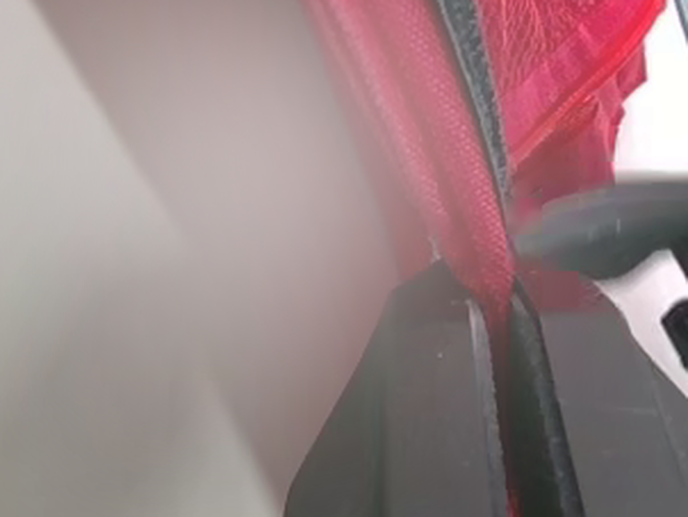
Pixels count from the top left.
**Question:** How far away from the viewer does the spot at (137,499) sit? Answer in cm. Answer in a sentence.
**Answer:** The depth is 9.4 cm.

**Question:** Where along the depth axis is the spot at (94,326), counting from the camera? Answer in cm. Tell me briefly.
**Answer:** 9.3 cm.

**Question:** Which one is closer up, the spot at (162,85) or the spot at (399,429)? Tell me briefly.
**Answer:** Looks like the spot at (399,429).

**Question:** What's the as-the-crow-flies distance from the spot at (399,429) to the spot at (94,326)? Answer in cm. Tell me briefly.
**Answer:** Estimated: 4.0 cm.

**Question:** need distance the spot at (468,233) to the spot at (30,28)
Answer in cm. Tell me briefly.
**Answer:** Roughly 5.0 cm.

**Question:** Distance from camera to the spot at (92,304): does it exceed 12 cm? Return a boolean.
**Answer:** false

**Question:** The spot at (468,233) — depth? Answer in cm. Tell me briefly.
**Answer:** Maybe 8.2 cm.

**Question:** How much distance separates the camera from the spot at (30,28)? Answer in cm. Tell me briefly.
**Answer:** Close to 9.2 cm.

